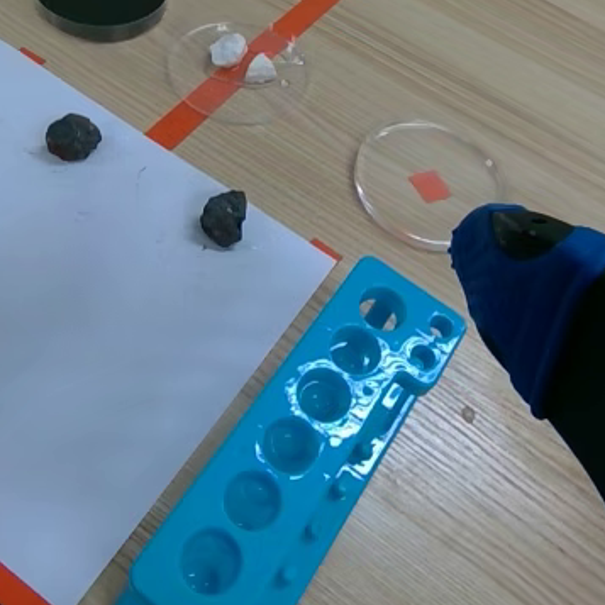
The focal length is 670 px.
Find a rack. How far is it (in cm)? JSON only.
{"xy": [307, 441], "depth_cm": 23.1}
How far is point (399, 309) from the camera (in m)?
0.27
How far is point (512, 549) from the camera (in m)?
0.29
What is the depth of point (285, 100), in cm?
41.9
